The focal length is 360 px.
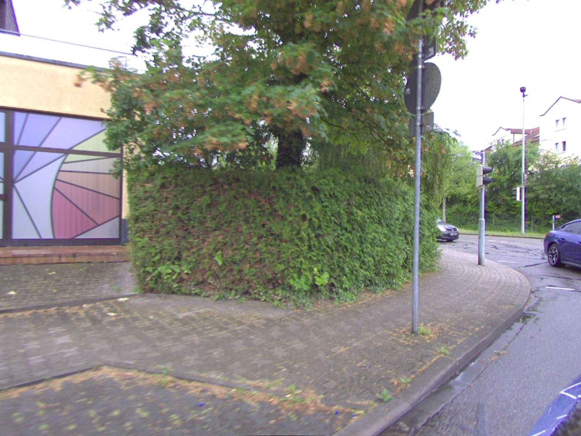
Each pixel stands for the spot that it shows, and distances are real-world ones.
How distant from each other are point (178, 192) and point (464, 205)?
35240 mm

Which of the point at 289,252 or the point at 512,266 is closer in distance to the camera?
the point at 289,252

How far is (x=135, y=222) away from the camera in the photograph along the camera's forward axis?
5.43 meters

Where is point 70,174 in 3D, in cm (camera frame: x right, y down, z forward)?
(-505, -96, 815)

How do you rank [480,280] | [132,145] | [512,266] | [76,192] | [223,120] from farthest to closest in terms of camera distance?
[512,266] > [76,192] > [480,280] > [132,145] > [223,120]

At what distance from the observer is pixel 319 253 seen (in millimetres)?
5183

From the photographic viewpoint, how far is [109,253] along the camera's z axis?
727 cm

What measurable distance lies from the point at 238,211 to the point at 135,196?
5.53 ft

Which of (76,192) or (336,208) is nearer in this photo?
(336,208)

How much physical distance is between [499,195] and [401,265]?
31.6 m

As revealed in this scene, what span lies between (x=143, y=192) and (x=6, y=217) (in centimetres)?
456

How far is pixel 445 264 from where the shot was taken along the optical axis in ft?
31.3

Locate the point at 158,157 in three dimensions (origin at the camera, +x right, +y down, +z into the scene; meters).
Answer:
(-1.93, -0.85, 5.20)

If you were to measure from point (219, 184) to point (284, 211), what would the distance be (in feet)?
3.33

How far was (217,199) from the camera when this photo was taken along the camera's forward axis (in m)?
5.10

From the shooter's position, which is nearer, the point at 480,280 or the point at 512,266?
the point at 480,280

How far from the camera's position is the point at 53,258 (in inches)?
270

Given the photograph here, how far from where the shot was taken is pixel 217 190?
511cm

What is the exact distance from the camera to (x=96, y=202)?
8379mm

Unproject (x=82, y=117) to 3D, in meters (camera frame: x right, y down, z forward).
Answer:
(-4.79, -2.23, 8.19)

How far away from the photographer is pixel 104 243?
333 inches

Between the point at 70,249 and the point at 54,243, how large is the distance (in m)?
0.72

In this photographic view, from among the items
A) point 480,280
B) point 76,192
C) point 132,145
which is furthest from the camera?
point 76,192
